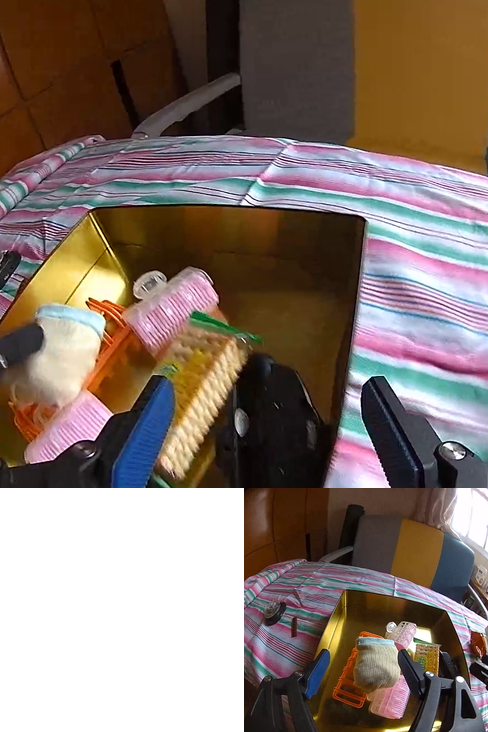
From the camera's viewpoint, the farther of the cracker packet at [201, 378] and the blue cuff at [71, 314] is the blue cuff.
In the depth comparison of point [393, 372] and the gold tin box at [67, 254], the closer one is point [393, 372].
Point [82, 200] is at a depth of 49 cm.
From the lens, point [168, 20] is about 130 cm away.
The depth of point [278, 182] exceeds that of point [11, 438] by 19 cm.
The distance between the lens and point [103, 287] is 32 cm.
